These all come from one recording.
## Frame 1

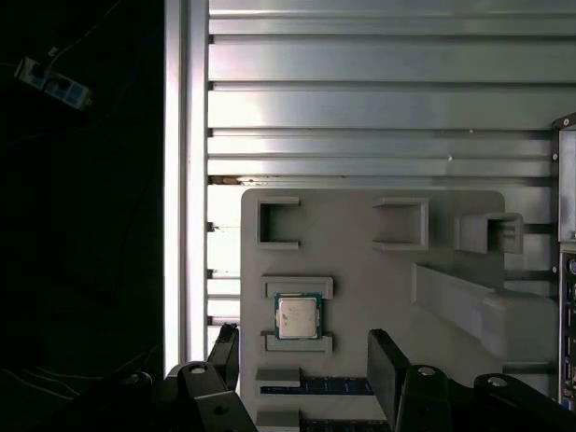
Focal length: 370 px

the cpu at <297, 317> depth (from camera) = 29.0 centimeters
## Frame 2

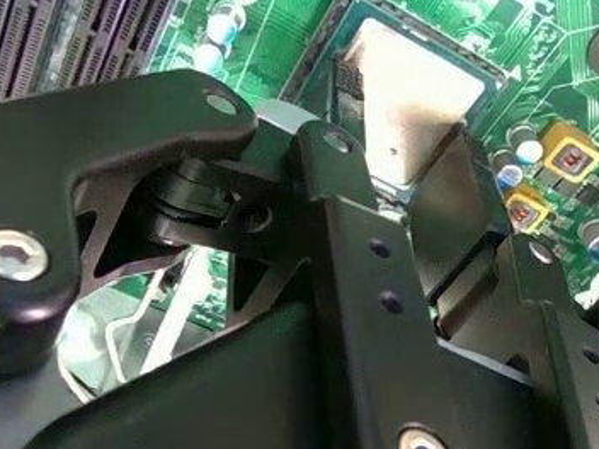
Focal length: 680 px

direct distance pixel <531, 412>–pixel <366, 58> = 8.5 centimeters
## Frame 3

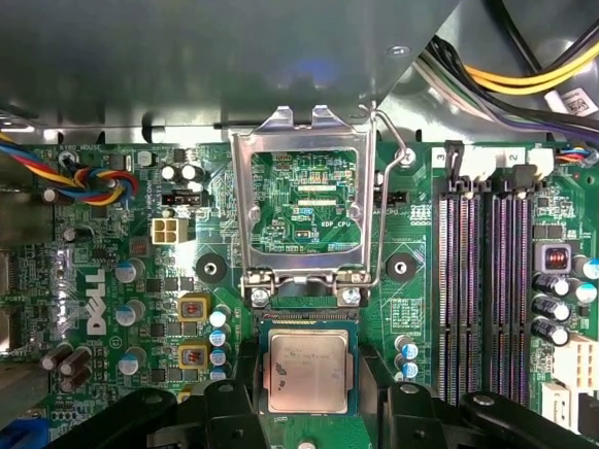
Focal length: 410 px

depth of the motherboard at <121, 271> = 15.5 centimeters
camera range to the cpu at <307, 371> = 15.4 centimeters
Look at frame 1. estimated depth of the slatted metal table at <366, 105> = 31.2 centimeters
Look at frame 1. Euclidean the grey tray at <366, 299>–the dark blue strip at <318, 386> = 7.8 centimeters
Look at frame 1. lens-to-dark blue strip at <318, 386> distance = 28.6 centimeters
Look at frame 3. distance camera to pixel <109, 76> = 10.8 centimeters
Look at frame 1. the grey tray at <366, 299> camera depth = 30.3 centimeters
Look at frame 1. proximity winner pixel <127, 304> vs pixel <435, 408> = pixel <435, 408>
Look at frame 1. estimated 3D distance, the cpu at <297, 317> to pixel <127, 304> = 102.0 centimeters
